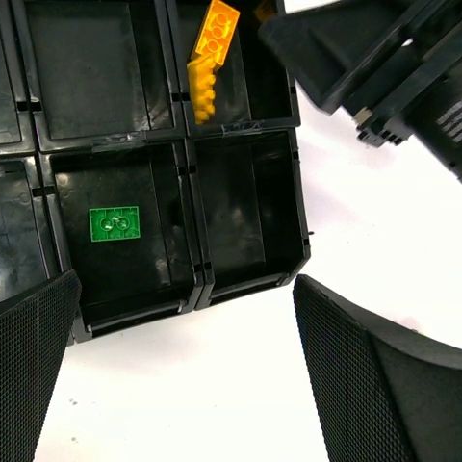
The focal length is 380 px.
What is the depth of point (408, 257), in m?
0.54
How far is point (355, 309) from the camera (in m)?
0.11
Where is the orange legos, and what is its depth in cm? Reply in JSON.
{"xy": [216, 33], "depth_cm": 39.9}
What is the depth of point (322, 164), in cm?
47.9
